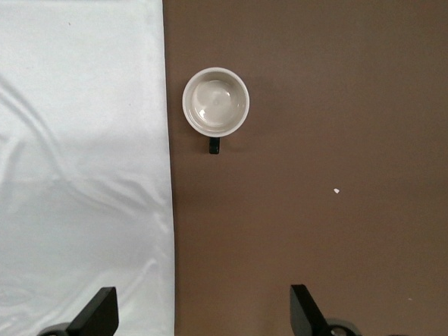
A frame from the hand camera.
[request] Estimate the sideways and vertical offset of the tiny white crumb at (x=336, y=190) from the gripper's line of sight.
[reply] 0.220 m right, 0.003 m up
[request] Looking at the wrist feed, should the fingers be moved up or down to point at the white mug at (x=214, y=102)?
[reply] up
[request] Can you tell how far the white mug at (x=214, y=102) is from the camera?
[reply] approx. 0.493 m
[request] What is the forward (approach-axis) distance from the jaw tips to the tiny white crumb at (x=336, y=190)?
[reply] approx. 0.373 m
